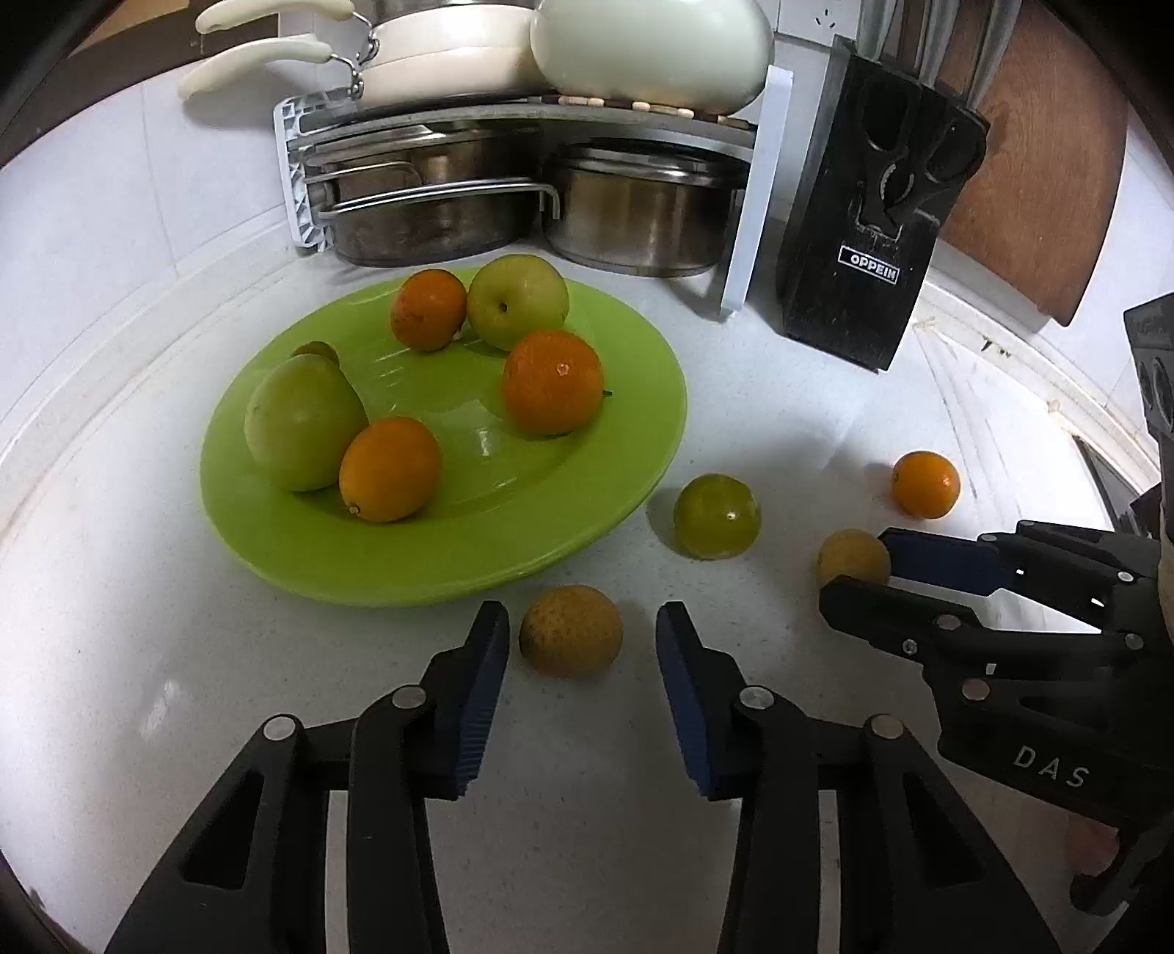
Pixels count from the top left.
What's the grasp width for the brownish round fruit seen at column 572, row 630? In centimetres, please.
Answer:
That'd be about 2.7 cm.
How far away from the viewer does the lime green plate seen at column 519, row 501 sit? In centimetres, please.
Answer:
Maybe 15.1 cm.
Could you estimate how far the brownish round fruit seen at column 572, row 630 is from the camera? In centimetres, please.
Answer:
The brownish round fruit seen at column 572, row 630 sits about 11.3 cm away.
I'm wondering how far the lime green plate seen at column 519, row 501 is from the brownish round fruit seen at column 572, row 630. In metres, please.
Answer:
About 0.054 m apart.
